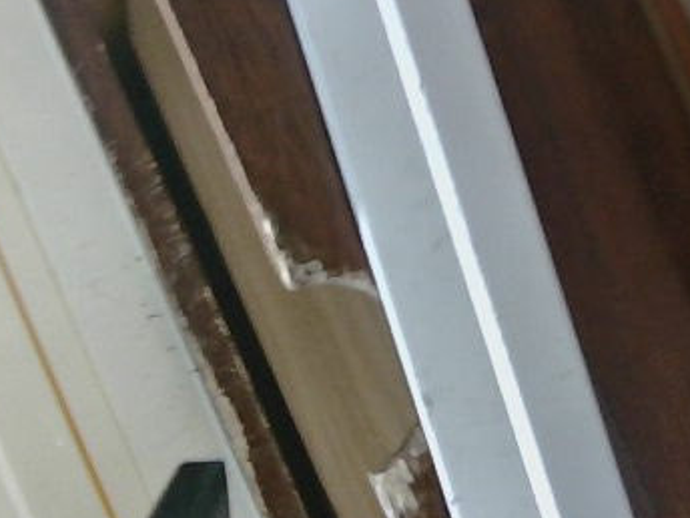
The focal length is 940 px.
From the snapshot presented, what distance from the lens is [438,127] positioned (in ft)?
0.495

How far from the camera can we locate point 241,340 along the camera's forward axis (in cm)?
29.4

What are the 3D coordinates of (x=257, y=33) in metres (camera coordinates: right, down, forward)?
(-0.016, -0.043, 0.179)

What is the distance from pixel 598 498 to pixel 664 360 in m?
0.049

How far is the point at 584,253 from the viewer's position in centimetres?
18.9

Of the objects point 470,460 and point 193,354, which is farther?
point 193,354

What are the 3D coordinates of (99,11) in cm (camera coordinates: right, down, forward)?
(-7.6, -7.7, 29.9)

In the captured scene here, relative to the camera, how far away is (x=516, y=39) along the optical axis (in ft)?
0.625

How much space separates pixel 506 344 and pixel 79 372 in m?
0.177

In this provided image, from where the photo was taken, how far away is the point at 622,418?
188 millimetres

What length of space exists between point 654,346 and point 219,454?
15.1 centimetres

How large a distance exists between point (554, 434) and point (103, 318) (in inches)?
7.03

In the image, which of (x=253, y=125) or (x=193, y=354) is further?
(x=193, y=354)

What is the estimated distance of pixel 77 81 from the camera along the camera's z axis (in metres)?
0.297

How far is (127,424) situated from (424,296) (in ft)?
0.498

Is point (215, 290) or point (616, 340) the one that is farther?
point (215, 290)

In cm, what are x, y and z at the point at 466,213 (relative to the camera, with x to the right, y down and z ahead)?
(2.0, -0.7, 15.1)

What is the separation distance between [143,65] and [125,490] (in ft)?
0.422

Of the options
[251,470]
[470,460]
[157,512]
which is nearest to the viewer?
[157,512]

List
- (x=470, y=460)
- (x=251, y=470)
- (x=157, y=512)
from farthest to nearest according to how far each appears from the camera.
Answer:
(x=251, y=470)
(x=470, y=460)
(x=157, y=512)

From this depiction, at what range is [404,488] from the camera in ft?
0.606

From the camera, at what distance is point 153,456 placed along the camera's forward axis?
292 millimetres

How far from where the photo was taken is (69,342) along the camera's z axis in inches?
11.53
